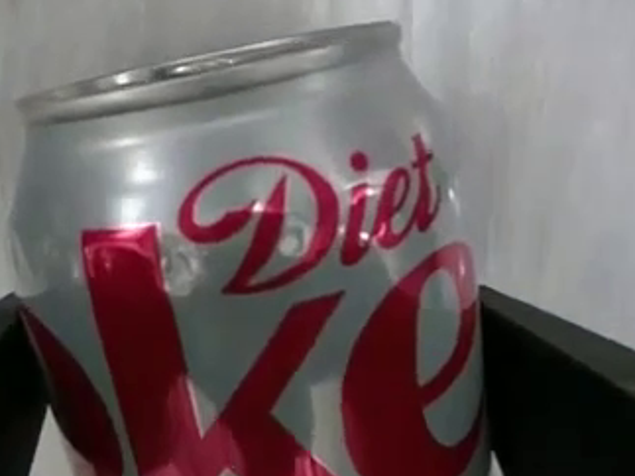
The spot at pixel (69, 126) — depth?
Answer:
0.067m
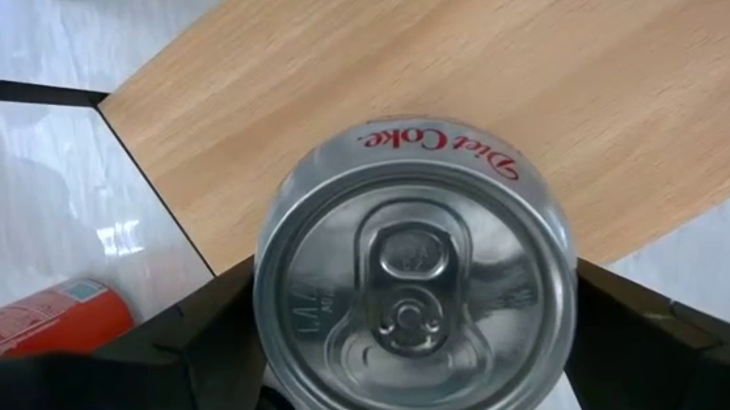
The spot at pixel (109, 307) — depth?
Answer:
0.248m
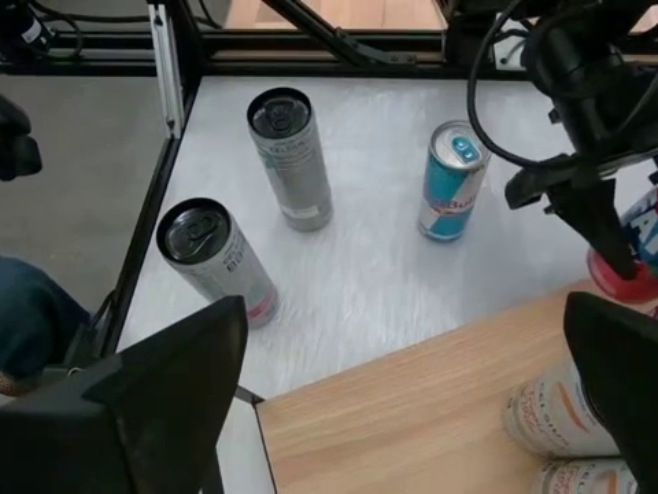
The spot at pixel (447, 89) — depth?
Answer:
0.557m
